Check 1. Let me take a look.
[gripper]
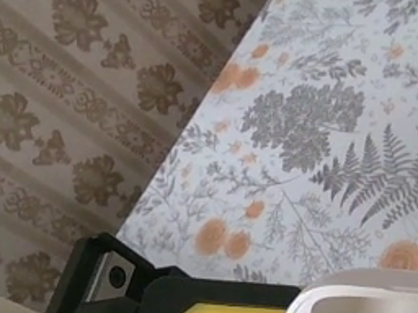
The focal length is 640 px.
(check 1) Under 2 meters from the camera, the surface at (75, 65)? yes
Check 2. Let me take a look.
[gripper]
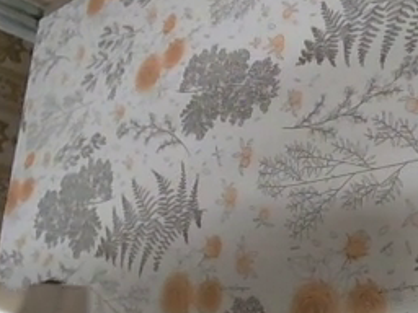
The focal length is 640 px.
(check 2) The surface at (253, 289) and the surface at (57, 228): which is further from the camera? the surface at (57, 228)
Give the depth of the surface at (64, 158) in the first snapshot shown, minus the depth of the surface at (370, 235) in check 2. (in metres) 0.366 meters
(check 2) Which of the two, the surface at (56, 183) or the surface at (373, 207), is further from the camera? the surface at (56, 183)
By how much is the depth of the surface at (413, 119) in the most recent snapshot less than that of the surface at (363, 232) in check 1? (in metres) 0.119 meters
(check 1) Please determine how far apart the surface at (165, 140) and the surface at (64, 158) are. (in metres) 0.141 meters
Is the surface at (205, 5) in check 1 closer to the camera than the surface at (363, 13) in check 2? no
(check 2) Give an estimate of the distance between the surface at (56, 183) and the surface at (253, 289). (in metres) 0.347 meters
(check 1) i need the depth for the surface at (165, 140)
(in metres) 0.855 meters
